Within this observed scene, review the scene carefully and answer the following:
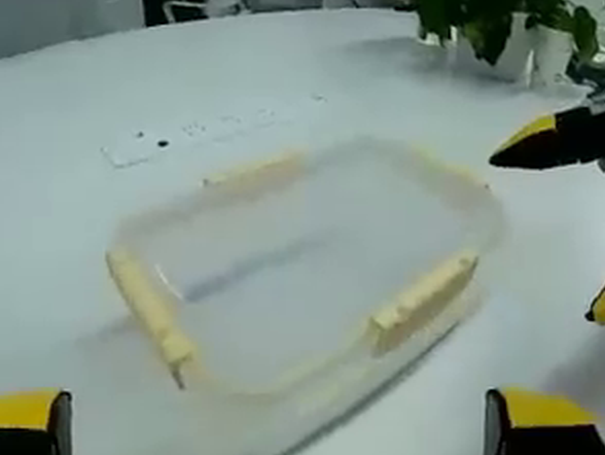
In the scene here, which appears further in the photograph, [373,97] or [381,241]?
[373,97]

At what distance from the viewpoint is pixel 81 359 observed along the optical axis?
198mm

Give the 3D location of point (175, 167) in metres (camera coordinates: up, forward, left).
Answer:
(0.050, 0.360, 0.108)

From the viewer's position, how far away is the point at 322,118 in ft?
1.520

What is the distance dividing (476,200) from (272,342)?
0.430 feet

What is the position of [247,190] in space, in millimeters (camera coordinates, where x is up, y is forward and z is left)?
(18, 216, 27)

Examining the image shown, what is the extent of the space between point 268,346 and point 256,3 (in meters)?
2.985

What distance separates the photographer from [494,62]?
0.642m

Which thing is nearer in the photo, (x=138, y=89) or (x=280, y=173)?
(x=280, y=173)

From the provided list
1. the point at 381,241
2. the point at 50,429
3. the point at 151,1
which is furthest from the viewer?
the point at 151,1

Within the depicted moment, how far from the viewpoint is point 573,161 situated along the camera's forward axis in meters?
0.222

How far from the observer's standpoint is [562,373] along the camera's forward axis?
0.665ft

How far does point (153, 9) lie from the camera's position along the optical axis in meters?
2.763

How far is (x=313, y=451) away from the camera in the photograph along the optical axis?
0.172m

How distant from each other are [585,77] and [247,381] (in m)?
0.897

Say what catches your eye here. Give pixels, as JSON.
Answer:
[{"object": "clear plastic food container", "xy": [305, 262]}]

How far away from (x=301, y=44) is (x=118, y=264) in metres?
0.683

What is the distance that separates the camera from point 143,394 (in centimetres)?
18.8
